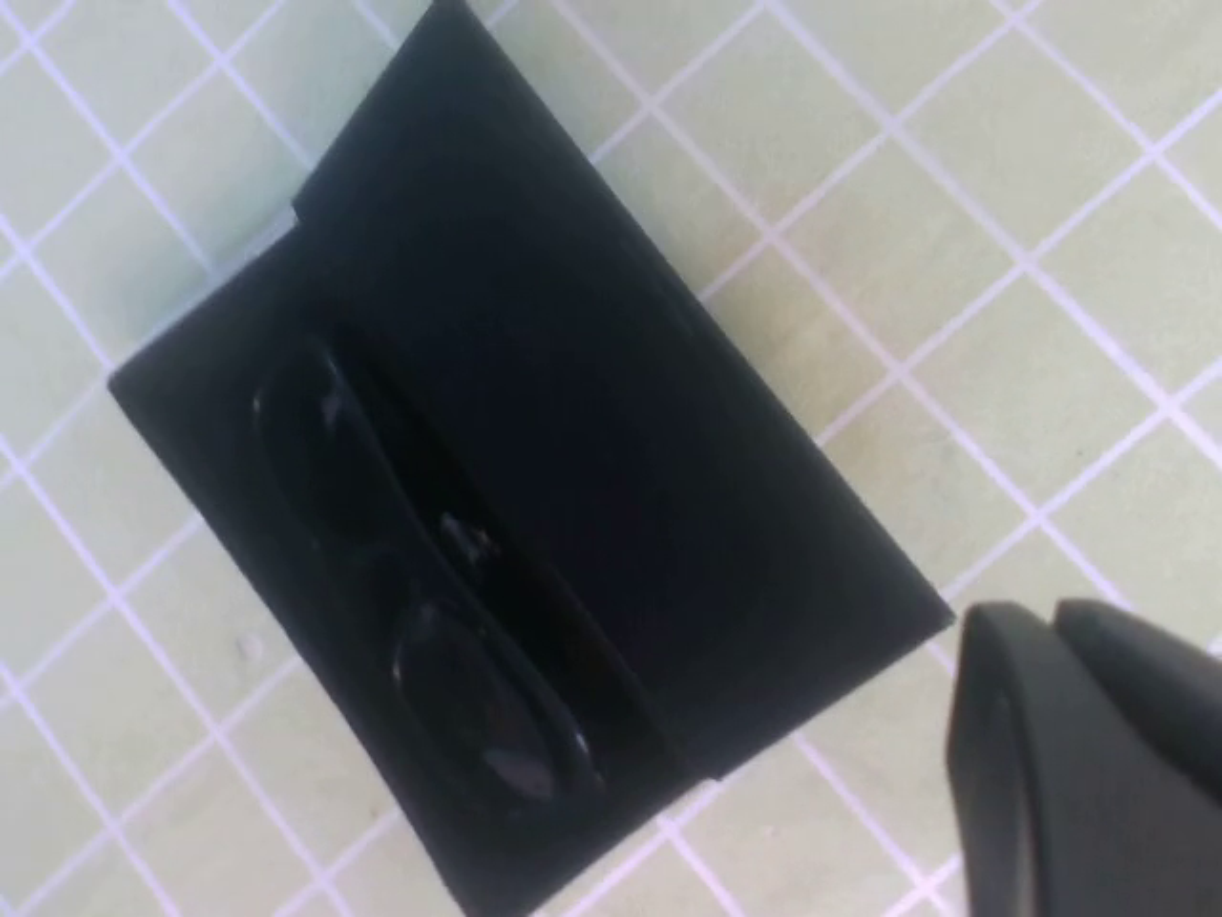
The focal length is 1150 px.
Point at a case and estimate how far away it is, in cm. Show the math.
Pixel: (631, 516)
Edges: (285, 235), (721, 777)
Span in pixels = √((721 - 285)² + (777 - 235)²) = 696 px
Real span ≈ 16.1 cm
Depth = focal length × real span / span in pixels = 1150 × 16.1 / 696 = 26.6 cm
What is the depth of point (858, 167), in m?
0.30
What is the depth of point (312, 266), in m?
0.28
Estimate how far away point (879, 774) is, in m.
0.28
